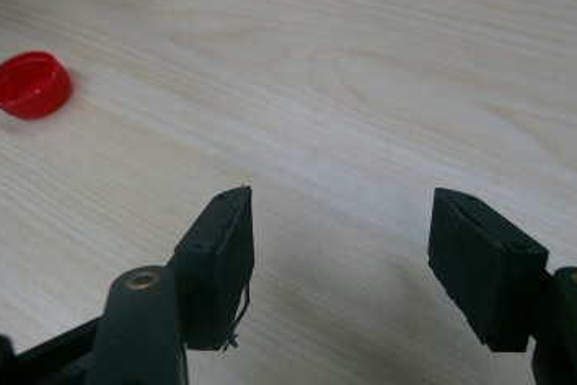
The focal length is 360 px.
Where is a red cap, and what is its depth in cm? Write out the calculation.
Position in the image: (28, 84)
Endpoints: (3, 111), (56, 58)
Size in the image = √((56 − 3)² + (111 − 58)²) = 75 px
Real size ≈ 3.3 cm
Distance = focal length × real size / size in the image = 360 × 3.3 / 75 = 15.8 cm
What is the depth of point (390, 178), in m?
0.135
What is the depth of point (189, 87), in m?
0.165
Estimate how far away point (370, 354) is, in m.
0.107
